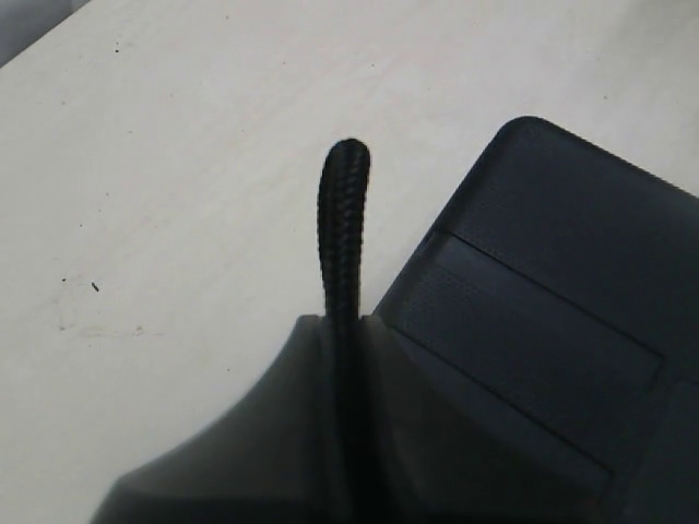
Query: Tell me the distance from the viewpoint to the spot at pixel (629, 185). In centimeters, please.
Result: Roughly 18.8 cm from the viewpoint.
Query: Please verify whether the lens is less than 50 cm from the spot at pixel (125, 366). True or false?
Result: true
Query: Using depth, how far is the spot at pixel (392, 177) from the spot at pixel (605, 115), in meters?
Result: 0.115 m
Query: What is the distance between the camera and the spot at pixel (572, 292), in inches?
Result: Maybe 6.8 in.
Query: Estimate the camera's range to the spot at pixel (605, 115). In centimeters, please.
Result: It's roughly 27.9 cm from the lens.
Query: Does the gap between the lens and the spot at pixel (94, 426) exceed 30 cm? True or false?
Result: false
